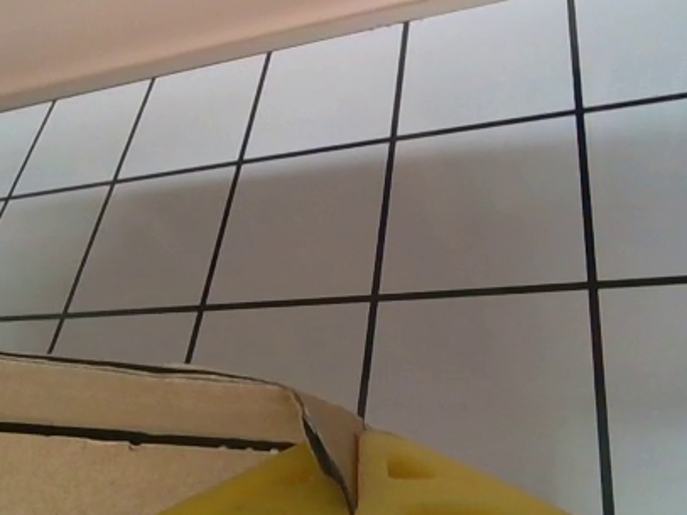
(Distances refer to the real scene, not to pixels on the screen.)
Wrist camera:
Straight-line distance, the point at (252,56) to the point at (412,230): 8.1in.
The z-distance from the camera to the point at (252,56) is 18.3in.
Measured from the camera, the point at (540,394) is 10.7in away.
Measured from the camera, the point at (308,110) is 16.2in away.
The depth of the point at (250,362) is 13.1in.
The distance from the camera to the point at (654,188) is 11.8in.
